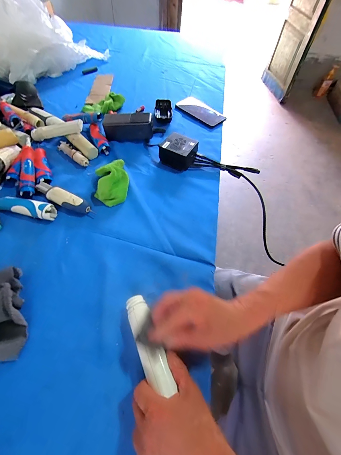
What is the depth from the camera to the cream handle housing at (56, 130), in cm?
54.1
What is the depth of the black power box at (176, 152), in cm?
52.8
